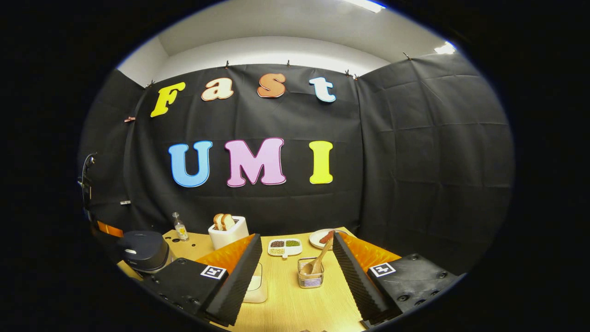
Q: Work out how far point (333,207) is from point (342,184). In mm, please.
A: 195 mm
Q: What is the distance between point (312,66) and point (309,217), measured point to point, in mm?
A: 1533 mm
Q: Point (347,164) — depth, in mm?
A: 1030 mm
